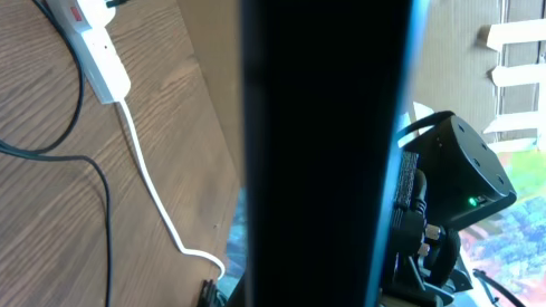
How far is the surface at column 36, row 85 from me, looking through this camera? Around 15.9 in
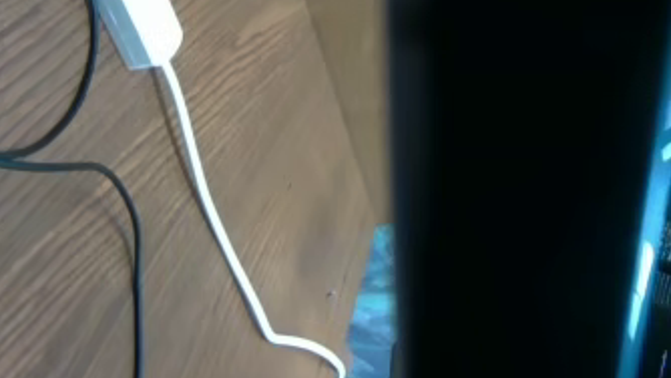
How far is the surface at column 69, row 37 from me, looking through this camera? Around 18.9 in
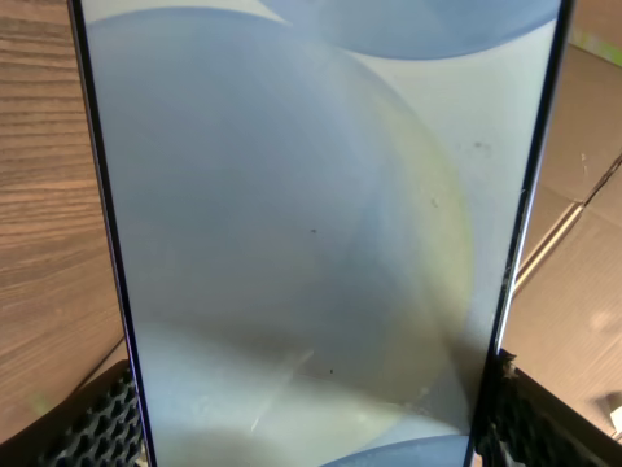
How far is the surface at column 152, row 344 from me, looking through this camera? Around 3.3 in
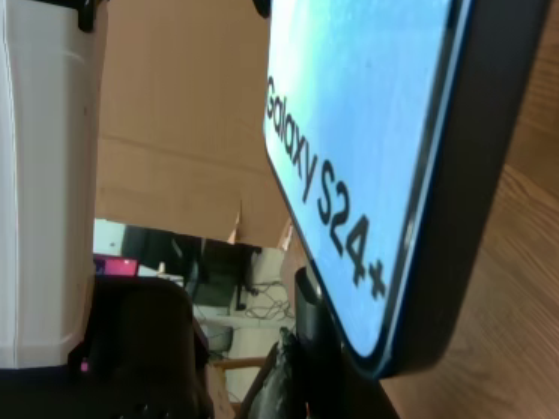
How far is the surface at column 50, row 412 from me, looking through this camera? Around 10.5 in
